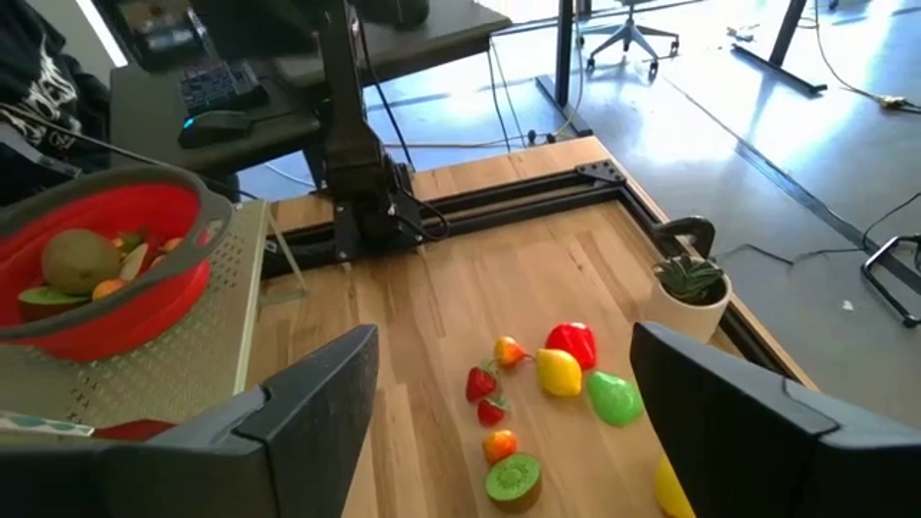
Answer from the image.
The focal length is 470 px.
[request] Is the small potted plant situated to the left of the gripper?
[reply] No.
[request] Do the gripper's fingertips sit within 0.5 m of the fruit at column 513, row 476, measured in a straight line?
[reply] Yes.
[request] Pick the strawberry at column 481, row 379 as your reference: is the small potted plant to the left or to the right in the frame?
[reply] right
